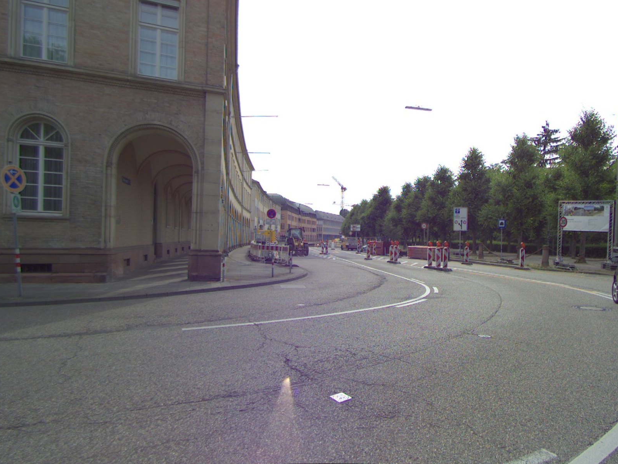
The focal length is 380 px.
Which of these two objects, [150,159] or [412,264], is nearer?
[150,159]

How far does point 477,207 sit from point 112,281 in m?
32.1

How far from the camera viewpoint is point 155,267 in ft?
50.1

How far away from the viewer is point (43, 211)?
1154cm

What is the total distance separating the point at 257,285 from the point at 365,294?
3.68m

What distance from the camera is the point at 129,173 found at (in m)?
14.5

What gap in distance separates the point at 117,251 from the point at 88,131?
3751mm

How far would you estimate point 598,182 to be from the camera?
27.6 m

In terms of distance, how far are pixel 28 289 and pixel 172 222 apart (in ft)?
51.1

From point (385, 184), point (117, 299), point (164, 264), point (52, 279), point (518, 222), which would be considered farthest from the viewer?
point (385, 184)

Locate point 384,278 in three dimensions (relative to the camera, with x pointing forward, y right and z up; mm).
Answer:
(14535, 2933, -1721)

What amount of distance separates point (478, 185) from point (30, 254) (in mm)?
38472

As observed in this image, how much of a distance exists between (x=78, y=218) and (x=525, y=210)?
3378 cm

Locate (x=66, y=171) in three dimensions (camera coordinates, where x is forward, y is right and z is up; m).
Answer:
(11.50, -7.00, 1.67)

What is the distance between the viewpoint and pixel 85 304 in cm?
837

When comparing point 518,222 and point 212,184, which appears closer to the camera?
point 212,184

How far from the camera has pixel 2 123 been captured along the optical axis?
436 inches

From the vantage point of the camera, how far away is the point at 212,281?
1182 cm

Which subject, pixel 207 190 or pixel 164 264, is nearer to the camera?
pixel 207 190

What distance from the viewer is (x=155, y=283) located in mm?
11033

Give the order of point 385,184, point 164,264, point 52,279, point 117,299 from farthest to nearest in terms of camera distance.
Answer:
point 385,184
point 164,264
point 52,279
point 117,299

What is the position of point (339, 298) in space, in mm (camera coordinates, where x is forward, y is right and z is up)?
(9393, 761, -1581)

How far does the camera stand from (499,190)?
109ft
